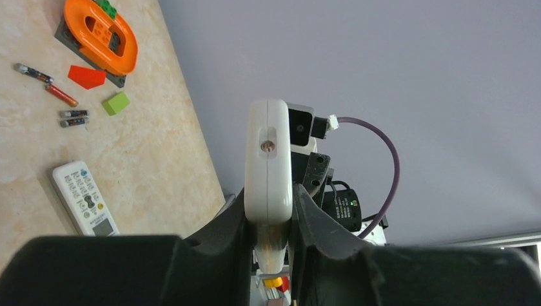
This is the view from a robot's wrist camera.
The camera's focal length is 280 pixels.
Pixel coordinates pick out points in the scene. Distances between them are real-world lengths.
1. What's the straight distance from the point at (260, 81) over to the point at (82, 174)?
20.9 inches.
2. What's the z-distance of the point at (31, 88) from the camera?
14.7 inches.
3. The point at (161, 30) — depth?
28.5 inches.
